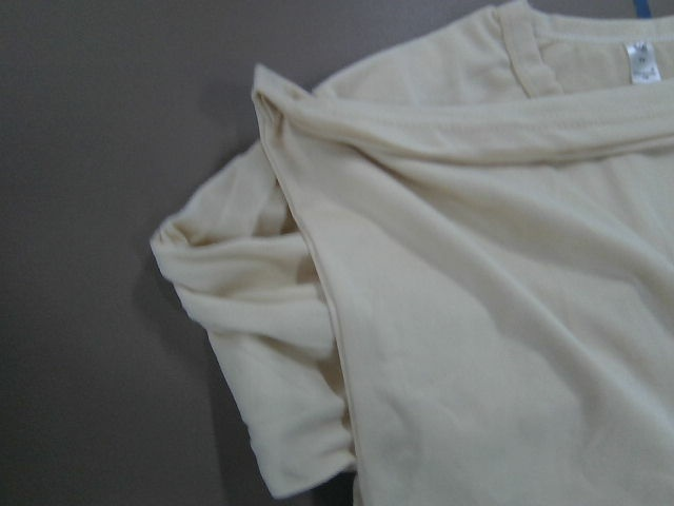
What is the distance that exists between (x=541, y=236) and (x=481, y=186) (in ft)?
0.12

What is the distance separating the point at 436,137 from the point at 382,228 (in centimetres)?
5.4

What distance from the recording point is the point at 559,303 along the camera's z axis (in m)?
0.23

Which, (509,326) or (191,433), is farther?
(509,326)

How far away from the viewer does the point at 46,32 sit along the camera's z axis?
8.80 inches

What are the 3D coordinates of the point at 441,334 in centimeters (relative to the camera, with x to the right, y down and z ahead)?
(4.6, 3.5, 21.8)

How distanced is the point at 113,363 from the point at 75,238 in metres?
0.06

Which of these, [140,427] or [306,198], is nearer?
[140,427]

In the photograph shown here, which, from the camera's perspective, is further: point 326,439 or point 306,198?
point 306,198

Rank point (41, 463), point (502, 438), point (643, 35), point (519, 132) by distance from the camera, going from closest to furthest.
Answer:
point (41, 463) < point (502, 438) < point (519, 132) < point (643, 35)

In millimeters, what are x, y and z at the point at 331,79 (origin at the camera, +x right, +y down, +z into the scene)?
(-3, -85, 237)

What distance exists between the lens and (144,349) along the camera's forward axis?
0.20 m

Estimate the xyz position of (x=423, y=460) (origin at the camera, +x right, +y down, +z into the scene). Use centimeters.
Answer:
(3.5, 8.4, 20.1)

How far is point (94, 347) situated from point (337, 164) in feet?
0.43

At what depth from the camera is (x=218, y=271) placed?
20.3 centimetres

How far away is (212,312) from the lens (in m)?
0.20

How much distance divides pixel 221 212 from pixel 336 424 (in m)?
0.10

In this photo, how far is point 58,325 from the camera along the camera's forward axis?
0.648ft

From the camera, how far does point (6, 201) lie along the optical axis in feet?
0.67

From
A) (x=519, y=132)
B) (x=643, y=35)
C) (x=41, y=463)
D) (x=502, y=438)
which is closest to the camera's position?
(x=41, y=463)

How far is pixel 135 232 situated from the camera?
8.28 inches

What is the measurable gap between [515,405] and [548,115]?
0.15m

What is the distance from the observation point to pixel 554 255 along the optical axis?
0.23 metres
